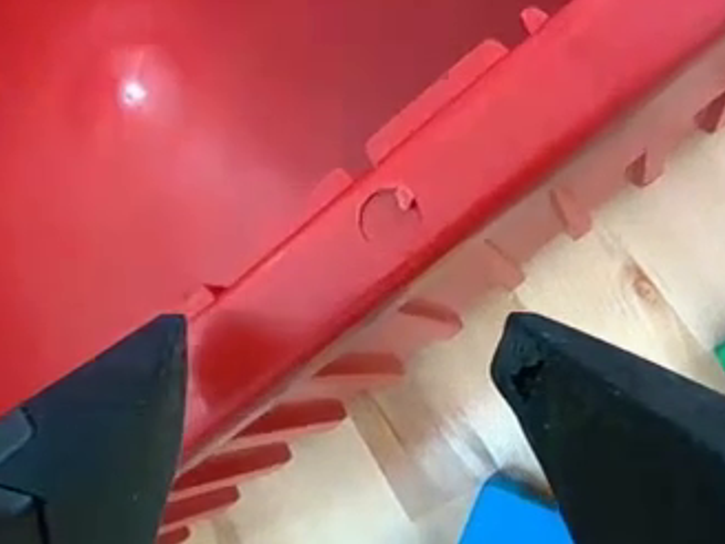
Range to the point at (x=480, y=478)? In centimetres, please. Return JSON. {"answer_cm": 31.1}
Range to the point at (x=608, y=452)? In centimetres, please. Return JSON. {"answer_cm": 8.5}
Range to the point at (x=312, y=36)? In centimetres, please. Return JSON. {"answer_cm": 30.5}
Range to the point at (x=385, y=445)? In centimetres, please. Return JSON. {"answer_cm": 32.6}
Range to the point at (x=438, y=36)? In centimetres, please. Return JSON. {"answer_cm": 28.9}
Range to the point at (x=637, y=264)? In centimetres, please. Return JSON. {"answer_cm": 29.5}
